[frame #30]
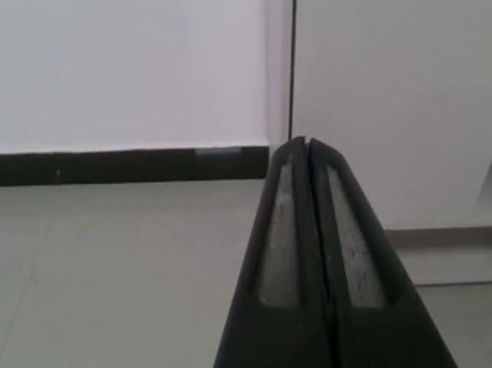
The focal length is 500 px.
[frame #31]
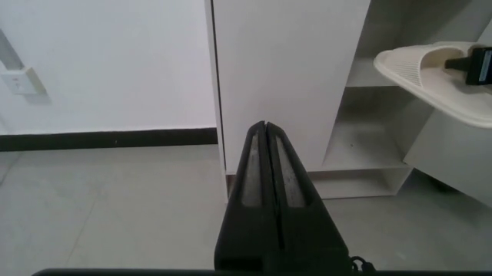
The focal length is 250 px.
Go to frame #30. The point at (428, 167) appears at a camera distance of 66.1 cm.
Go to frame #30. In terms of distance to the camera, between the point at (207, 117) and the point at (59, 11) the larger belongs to the point at (207, 117).
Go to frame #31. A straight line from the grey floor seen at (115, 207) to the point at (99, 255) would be 15.3 cm long.
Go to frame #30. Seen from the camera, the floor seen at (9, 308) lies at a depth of 82.7 cm.
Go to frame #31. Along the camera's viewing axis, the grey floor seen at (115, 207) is 80.0 cm out.
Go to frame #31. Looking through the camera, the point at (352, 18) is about 46.3 cm away.
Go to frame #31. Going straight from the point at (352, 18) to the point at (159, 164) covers 75.5 cm.
